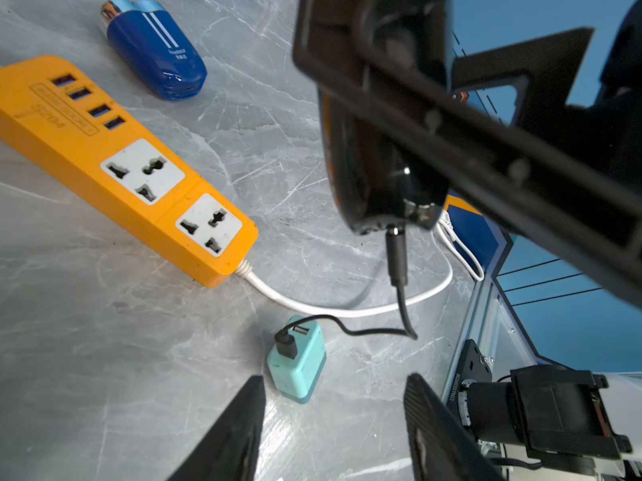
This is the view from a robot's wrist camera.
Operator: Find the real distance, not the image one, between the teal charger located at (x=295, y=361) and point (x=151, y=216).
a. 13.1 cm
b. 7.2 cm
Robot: a.
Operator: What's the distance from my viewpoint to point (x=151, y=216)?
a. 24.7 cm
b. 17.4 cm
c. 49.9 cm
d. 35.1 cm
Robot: b.
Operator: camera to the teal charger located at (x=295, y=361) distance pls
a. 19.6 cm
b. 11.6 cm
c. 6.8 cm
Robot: a.
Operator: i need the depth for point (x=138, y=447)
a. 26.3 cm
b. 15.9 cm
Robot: b.
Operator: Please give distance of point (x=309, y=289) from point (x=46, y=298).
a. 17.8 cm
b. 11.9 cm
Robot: a.
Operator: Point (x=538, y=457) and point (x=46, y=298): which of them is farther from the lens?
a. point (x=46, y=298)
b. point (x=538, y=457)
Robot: b.
